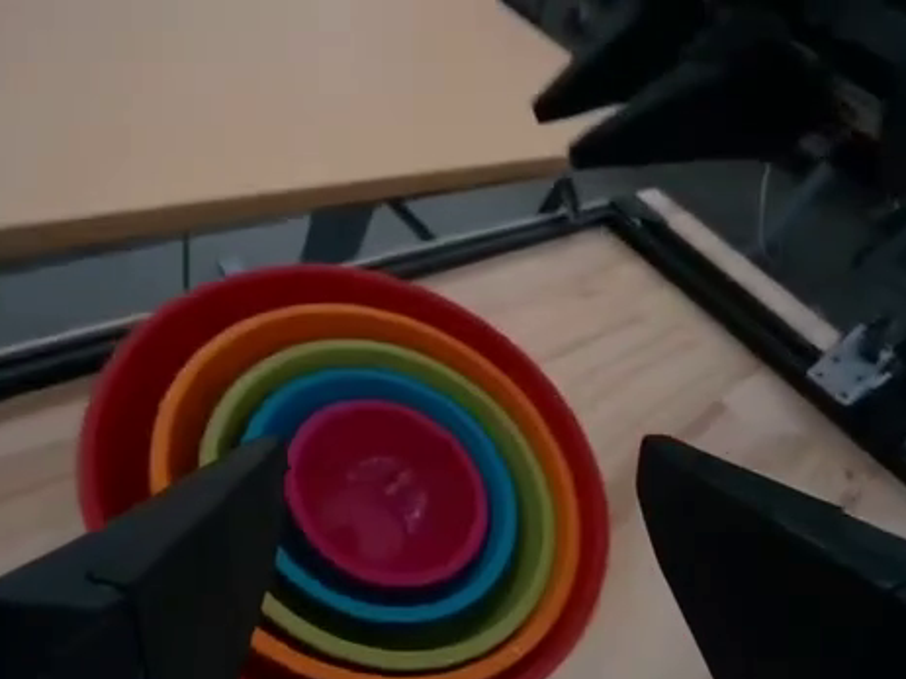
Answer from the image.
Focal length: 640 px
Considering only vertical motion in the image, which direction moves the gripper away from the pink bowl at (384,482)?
up
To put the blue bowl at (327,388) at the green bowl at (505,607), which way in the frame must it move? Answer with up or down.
down
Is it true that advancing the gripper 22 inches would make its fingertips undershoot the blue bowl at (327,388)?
No.
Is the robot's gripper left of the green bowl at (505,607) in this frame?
Yes.
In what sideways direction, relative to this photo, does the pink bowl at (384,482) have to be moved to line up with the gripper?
right
